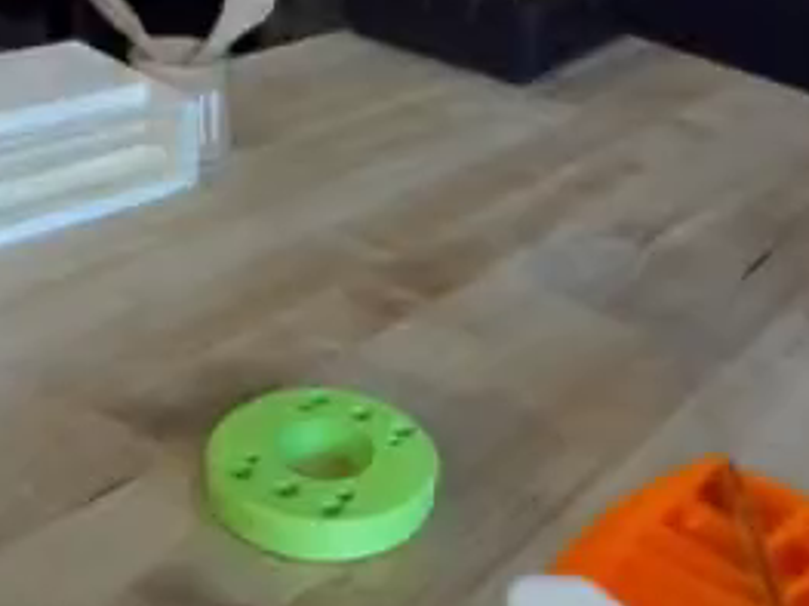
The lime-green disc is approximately 89 millimeters in width.
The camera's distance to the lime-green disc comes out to 453 millimeters.
